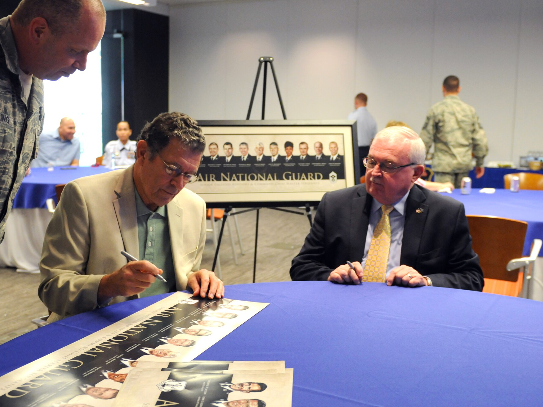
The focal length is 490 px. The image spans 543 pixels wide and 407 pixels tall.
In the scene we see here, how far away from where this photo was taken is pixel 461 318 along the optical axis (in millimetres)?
1386

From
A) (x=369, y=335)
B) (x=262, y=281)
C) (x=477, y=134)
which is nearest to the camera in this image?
(x=369, y=335)

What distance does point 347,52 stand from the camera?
9390 millimetres

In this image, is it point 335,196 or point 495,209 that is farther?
point 495,209

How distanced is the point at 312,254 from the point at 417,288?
1.99ft

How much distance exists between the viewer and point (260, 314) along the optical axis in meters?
1.37

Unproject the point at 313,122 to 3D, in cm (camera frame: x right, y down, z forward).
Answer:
(28, -54, 325)

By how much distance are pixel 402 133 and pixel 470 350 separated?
1.16 m

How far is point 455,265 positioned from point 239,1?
9438 millimetres

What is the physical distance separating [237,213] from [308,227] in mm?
4525

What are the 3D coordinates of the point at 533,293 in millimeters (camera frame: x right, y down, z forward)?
(1634, 562, 3097)

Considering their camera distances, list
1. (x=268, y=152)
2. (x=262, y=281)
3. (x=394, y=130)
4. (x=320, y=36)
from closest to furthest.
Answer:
1. (x=394, y=130)
2. (x=268, y=152)
3. (x=262, y=281)
4. (x=320, y=36)

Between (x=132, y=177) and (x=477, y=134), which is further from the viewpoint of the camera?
(x=477, y=134)

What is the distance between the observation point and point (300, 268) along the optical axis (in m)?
2.11

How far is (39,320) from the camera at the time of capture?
1959mm

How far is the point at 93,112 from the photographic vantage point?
10.6 m

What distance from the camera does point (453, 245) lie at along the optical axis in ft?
6.67

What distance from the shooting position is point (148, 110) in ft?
34.8

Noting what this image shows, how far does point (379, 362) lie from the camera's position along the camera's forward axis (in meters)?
1.09

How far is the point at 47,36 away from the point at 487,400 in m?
1.41

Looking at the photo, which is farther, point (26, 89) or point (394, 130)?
point (394, 130)

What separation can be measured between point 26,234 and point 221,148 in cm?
258

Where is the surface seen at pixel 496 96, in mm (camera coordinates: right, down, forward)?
(3791, -1811, 8350)
